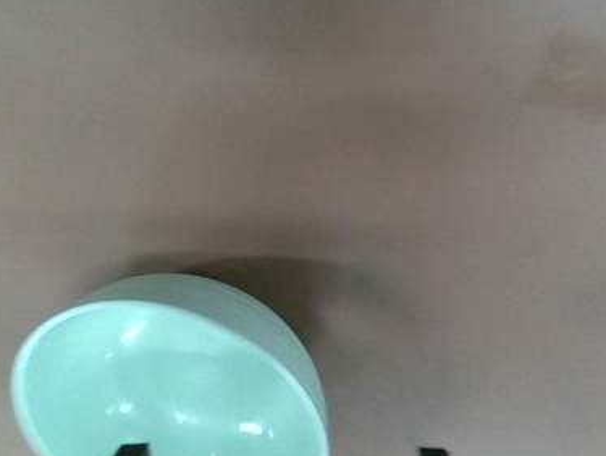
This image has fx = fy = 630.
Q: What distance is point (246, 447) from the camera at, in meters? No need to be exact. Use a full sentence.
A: The camera sees point (246, 447) at a depth of 0.29 meters.
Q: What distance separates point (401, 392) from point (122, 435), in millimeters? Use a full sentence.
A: distance from point (401, 392) to point (122, 435) is roughly 131 millimeters
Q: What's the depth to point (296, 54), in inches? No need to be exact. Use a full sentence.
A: The estimated depth of point (296, 54) from the camera is 9 inches.
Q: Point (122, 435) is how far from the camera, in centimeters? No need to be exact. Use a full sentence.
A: From the lens, point (122, 435) is about 29 centimeters away.
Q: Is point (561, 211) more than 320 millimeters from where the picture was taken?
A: No
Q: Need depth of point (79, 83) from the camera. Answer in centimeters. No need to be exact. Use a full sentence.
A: The depth of point (79, 83) is 25 centimeters.
